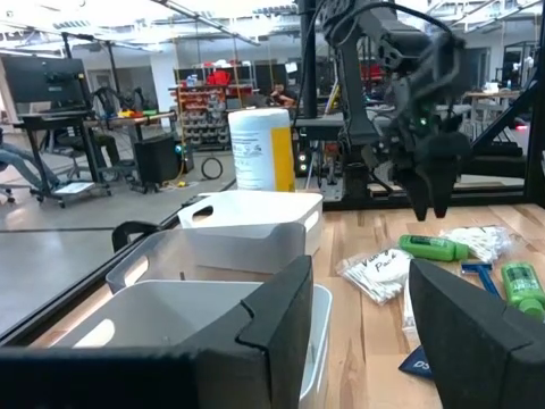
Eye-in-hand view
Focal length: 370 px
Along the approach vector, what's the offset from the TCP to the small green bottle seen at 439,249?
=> 358 mm along the approach axis.
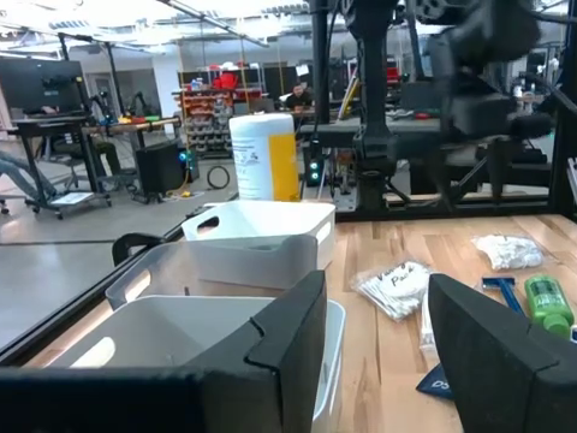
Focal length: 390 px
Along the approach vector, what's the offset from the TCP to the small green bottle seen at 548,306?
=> 219 mm along the approach axis.
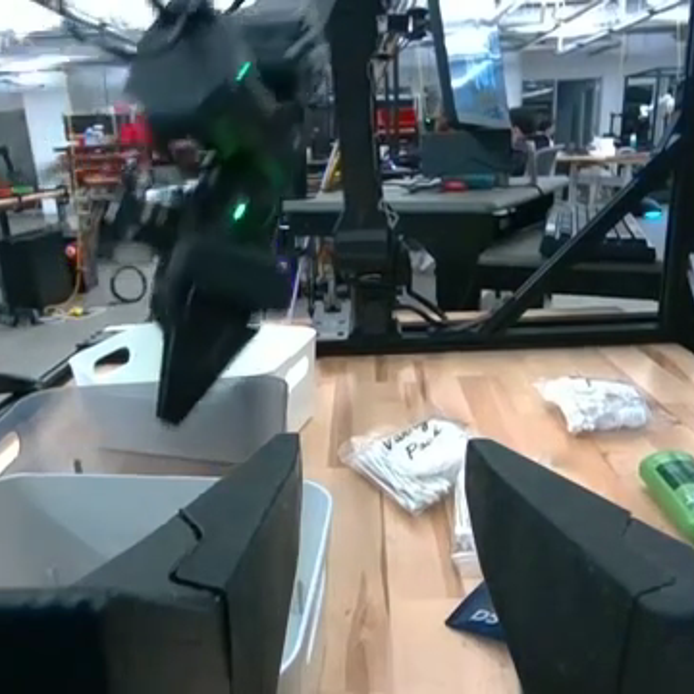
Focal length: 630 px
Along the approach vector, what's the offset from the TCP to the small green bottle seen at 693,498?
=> 227 mm along the approach axis.
